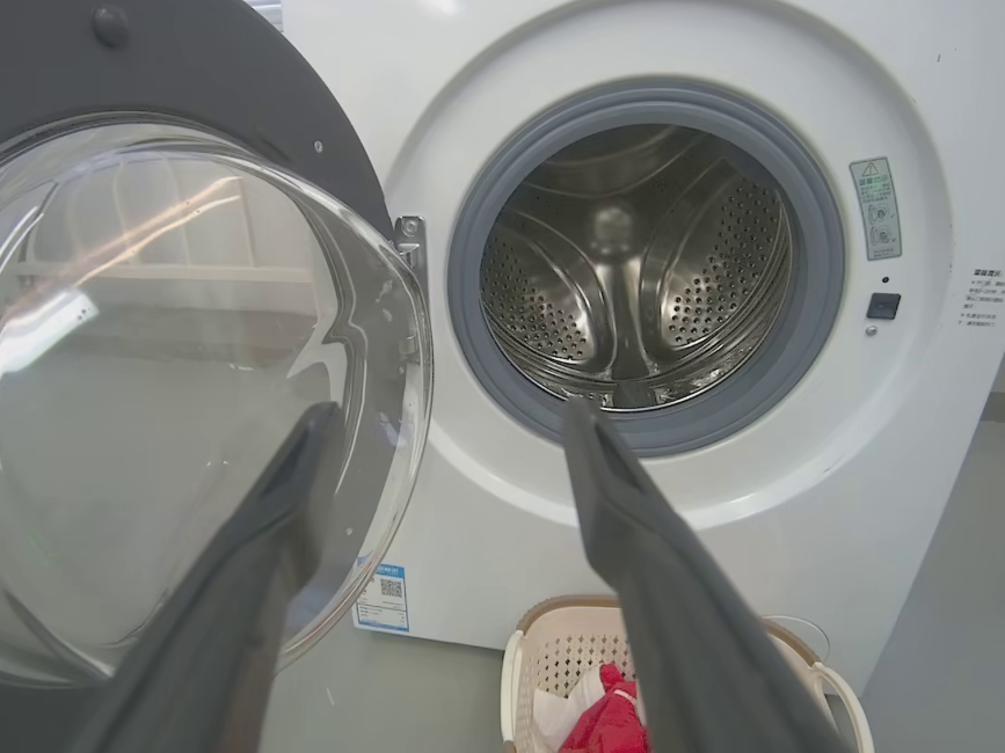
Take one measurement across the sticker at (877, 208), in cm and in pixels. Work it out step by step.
Physical size ~ 7.7 cm
Edges: (868, 160), (887, 257)
Size in pixels = sqrt((887 - 868)**2 + (257 - 160)**2) = 99 px
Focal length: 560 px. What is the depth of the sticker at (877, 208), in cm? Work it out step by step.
Depth = focal length * physical size / size in pixels = 560 * 7.7 / 99 = 43.6 cm
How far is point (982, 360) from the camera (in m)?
0.42
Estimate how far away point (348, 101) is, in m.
0.45
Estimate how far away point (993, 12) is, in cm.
35.0
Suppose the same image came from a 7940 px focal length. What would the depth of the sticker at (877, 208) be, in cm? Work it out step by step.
Depth = focal length * physical size / size in pixels = 7940 * 7.7 / 99 = 617.6 cm
